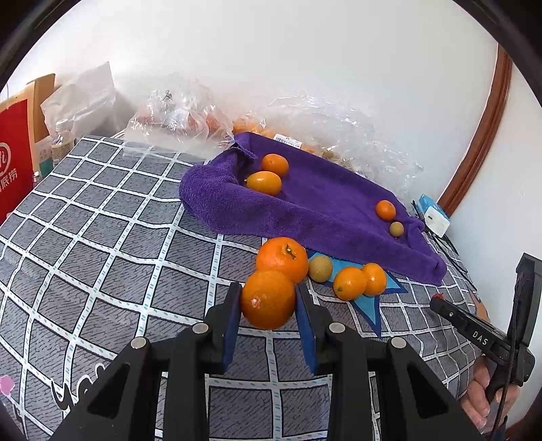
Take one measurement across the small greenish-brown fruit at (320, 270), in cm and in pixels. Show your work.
Actual size ≈ 2.6 cm
Edges: (320, 254), (320, 283)
Size in the image = 283 − 254 = 29 px
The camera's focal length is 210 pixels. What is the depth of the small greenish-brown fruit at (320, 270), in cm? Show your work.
Distance = focal length × actual size / size in the image = 210 × 2.6 / 29 = 18.8 cm
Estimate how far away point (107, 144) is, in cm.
20.7
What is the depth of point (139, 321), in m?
0.105
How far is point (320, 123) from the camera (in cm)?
41.5
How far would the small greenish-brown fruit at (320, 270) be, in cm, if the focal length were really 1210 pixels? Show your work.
Distance = focal length × actual size / size in the image = 1210 × 2.6 / 29 = 108.5 cm
